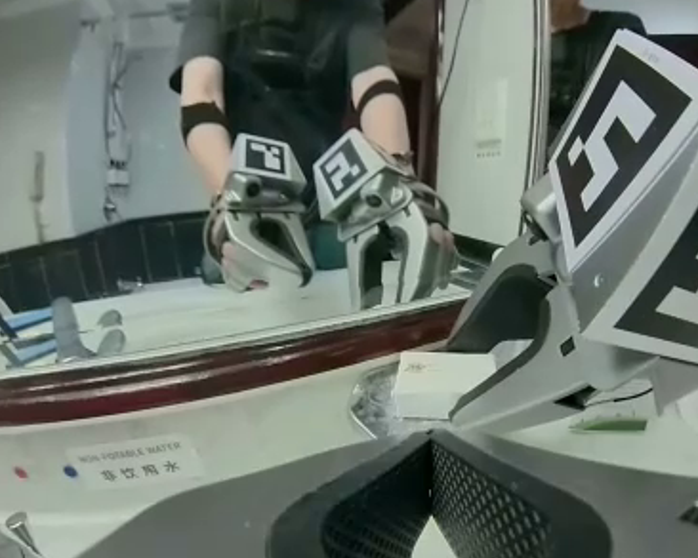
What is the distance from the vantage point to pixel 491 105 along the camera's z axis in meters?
0.572

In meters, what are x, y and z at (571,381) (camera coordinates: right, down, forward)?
(0.082, 0.040, 0.083)

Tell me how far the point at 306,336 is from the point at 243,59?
2.386 ft

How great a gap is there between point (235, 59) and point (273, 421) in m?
0.770

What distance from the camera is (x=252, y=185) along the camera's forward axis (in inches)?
12.97

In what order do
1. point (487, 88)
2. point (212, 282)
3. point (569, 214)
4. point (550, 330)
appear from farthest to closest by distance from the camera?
point (212, 282) → point (487, 88) → point (550, 330) → point (569, 214)

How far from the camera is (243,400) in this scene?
188 mm

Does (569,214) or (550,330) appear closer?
(569,214)

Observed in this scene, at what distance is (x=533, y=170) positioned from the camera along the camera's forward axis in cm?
23.4

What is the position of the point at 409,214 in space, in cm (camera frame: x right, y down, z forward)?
(5.8, -6.6, 27.9)

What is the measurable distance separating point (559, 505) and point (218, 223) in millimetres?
365

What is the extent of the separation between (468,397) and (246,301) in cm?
56.3

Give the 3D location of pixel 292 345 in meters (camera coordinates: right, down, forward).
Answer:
(-0.038, 0.044, 0.193)

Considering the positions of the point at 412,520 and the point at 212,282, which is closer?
the point at 412,520

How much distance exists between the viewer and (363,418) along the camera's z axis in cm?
17.7

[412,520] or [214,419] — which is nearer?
[412,520]

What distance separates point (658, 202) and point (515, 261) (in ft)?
0.379

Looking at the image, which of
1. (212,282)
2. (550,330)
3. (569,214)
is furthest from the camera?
(212,282)

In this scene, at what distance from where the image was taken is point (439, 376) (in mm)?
173

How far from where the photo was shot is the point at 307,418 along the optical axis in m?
0.208

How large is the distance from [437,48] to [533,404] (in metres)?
0.984

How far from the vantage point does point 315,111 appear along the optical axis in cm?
68.7

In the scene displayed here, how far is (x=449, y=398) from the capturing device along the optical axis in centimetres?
16.3
